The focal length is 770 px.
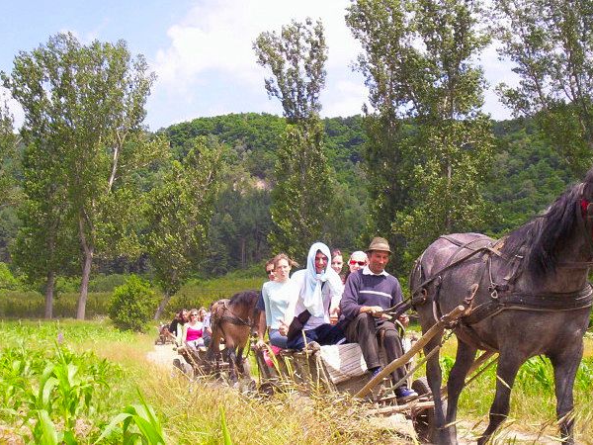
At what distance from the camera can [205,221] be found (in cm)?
4165

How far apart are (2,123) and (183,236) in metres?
12.5

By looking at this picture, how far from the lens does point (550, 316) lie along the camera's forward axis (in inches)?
187

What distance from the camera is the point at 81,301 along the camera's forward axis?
40827 mm

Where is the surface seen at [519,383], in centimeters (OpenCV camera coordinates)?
(257, 186, 879)

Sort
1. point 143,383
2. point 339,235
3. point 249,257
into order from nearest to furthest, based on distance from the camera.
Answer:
point 143,383
point 339,235
point 249,257

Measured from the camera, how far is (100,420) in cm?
447

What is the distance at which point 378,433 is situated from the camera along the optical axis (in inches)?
189

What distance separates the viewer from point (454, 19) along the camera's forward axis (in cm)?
2984

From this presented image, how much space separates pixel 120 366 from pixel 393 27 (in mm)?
23332

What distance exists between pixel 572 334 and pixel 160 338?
2297cm

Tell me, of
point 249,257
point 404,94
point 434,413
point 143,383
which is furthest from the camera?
point 249,257

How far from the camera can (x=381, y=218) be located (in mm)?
33590

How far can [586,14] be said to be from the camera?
28.9 metres

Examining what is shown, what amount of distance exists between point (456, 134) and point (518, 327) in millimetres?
26350

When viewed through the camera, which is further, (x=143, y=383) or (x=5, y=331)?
(x=5, y=331)

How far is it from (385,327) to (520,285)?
1.57 metres

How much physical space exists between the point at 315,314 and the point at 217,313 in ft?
11.8

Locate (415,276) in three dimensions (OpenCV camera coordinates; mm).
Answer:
(1031, 467, 6626)

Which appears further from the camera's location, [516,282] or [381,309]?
[381,309]

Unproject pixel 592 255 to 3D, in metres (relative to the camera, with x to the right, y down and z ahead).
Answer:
(1.82, 0.20, 4.66)

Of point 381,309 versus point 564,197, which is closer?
point 564,197

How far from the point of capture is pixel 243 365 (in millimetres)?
10689
